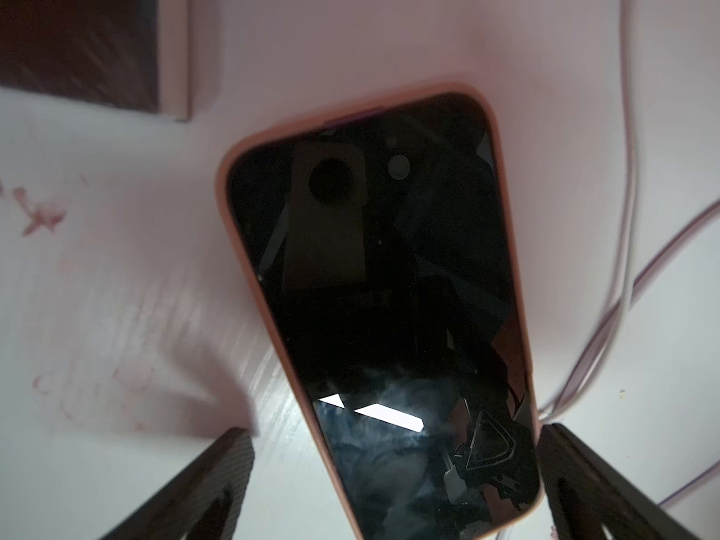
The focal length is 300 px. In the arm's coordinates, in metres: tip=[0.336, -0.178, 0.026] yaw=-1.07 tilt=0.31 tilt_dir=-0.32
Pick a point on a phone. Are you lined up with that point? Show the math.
Phone: at (364, 197)
Spot straight below the gripper: (391, 422)
Offset right in the picture ≈ -0.007 m
Offset up in the picture ≈ 0.069 m
Picture right, in the arm's axes = (cos(yaw), sin(yaw)) = (cos(-1.07), sin(-1.07)) = (0.480, -0.877)
Picture up, in the arm's axes = (-sin(yaw), cos(yaw)) = (0.877, 0.480)
Move = offset right * picture right + offset up * picture up = -0.007 * (0.480, -0.877) + 0.069 * (0.877, 0.480) = (0.057, 0.039) m
Target = tip + move = (0.336, -0.178) + (0.057, 0.039) = (0.393, -0.139) m
Length of the move = sqrt(0.057^2 + 0.039^2) = 0.069 m
Lined up (within 0.02 m)? 0.069 >= 0.02, so no
